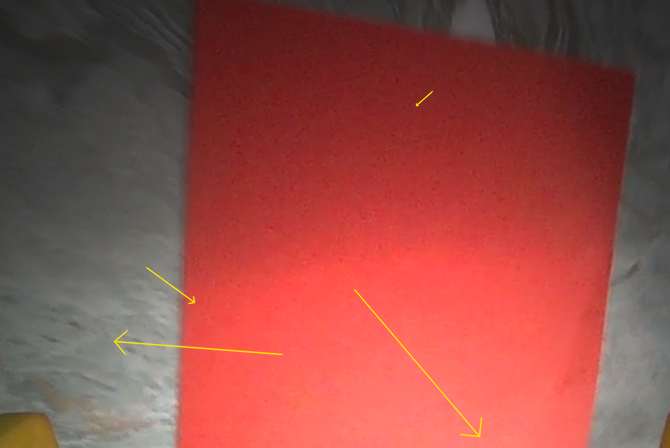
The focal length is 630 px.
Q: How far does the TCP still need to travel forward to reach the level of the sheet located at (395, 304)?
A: That'd be 111 mm.
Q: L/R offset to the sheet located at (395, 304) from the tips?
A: 14 mm right, more or less.
